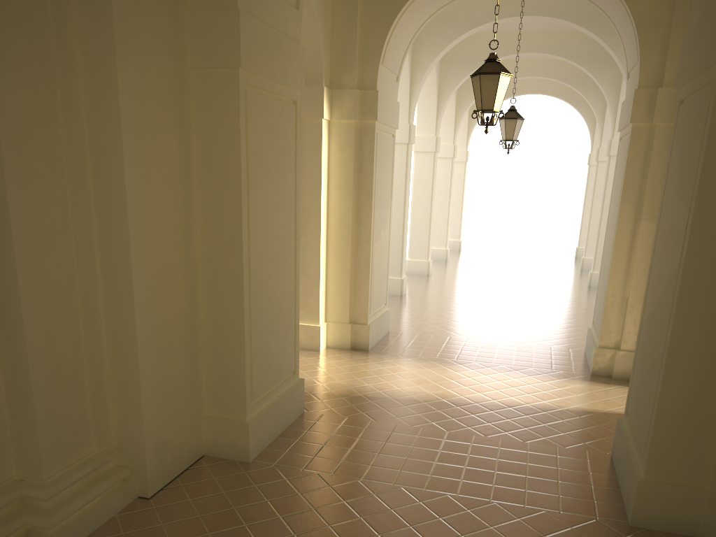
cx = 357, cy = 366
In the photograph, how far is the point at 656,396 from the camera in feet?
16.2

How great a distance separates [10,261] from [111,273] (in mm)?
803

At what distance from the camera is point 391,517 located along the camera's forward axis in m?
5.17

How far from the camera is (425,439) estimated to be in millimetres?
6751

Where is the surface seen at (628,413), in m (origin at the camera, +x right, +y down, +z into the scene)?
(2.69, 0.47, 6.08)

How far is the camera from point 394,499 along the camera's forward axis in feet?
17.9

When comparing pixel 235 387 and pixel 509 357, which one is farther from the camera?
pixel 509 357

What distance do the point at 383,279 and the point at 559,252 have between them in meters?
18.0

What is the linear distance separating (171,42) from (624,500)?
215 inches

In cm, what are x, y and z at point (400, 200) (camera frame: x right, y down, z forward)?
(101, -395, 1457)

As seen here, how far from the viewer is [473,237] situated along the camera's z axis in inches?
1286

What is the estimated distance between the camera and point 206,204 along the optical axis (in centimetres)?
550

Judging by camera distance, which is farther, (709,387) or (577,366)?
(577,366)

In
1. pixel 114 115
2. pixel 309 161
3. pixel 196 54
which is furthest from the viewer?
pixel 309 161

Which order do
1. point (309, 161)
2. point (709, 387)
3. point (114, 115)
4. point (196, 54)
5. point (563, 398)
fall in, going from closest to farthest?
point (114, 115) < point (709, 387) < point (196, 54) < point (563, 398) < point (309, 161)

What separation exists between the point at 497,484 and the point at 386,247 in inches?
236

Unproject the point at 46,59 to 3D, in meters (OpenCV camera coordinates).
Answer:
(-2.11, -2.07, 4.14)

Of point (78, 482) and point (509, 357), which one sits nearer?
point (78, 482)

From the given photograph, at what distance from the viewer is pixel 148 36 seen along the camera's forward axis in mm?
4619

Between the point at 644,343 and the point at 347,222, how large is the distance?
529 centimetres

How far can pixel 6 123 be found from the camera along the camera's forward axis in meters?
3.90

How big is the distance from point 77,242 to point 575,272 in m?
18.6

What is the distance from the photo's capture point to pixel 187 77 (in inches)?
203
